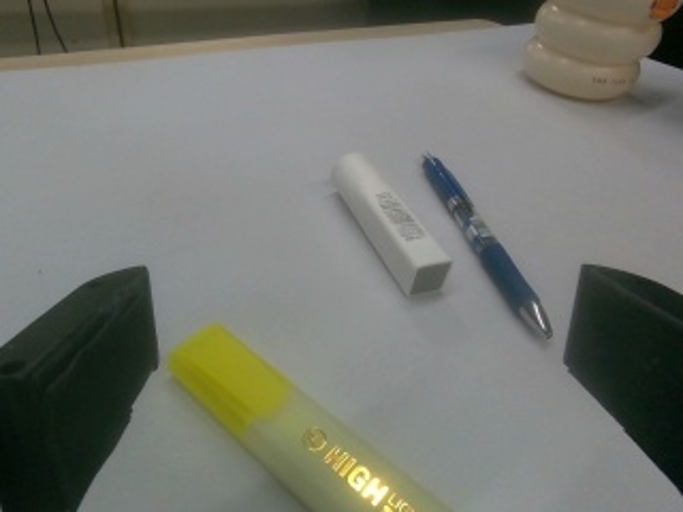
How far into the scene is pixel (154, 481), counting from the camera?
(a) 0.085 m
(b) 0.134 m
(b) 0.134 m
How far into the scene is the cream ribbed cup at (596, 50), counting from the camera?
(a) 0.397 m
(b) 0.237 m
(a) 0.397 m
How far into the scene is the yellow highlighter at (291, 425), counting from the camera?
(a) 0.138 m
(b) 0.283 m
(a) 0.138 m
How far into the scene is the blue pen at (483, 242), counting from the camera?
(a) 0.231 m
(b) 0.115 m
(a) 0.231 m
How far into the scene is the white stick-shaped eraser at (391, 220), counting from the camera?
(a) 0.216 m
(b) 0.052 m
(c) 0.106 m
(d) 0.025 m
(a) 0.216 m
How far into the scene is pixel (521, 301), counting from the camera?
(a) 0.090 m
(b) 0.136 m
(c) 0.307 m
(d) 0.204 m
(d) 0.204 m
